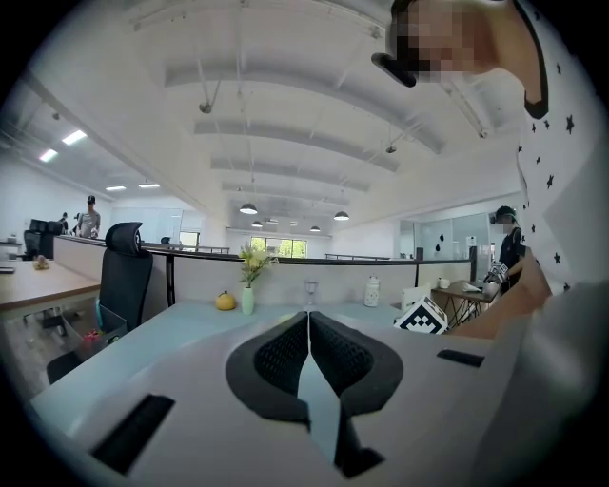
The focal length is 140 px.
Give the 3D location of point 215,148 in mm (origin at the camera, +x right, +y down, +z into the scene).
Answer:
(-2399, -2486, 3056)

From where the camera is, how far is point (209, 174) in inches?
142.74

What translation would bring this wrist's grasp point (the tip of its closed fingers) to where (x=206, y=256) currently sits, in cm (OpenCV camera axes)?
(-54.7, 2.5, 58.3)

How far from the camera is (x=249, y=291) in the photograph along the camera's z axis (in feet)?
1.980

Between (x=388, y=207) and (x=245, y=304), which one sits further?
(x=388, y=207)

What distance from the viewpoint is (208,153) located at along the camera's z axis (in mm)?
3201

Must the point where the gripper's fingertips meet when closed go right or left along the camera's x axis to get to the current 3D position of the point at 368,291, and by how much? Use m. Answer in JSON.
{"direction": "right", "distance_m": 0.364}

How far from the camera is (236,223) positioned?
5.814 metres

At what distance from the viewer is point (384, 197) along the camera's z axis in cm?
433.1

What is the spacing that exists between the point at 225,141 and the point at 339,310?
423.1cm

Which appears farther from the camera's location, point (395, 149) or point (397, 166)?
point (397, 166)

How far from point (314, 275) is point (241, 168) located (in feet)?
14.534

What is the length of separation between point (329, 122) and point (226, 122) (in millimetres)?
2227

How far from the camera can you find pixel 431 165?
2.744 metres

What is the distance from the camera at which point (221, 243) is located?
5.423 m

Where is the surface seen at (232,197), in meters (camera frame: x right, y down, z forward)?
(-3.046, -1.867, 5.473)

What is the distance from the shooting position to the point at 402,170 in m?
3.619

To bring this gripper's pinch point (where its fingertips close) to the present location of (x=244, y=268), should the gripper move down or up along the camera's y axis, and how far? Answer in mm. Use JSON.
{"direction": "down", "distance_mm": 67}

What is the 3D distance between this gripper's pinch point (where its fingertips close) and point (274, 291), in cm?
70.9

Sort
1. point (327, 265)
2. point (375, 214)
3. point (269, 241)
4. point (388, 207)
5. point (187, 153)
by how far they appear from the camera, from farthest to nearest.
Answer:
1. point (269, 241)
2. point (375, 214)
3. point (388, 207)
4. point (187, 153)
5. point (327, 265)

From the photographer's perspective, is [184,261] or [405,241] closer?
[184,261]

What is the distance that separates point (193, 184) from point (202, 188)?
463 millimetres

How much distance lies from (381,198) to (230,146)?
486.0 centimetres

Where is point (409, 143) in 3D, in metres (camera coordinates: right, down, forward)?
(2.425, -2.315, 2.521)

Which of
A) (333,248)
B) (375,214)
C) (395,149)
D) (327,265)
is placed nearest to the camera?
(327,265)

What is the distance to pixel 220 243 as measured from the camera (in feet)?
17.621

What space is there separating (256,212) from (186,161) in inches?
88.71
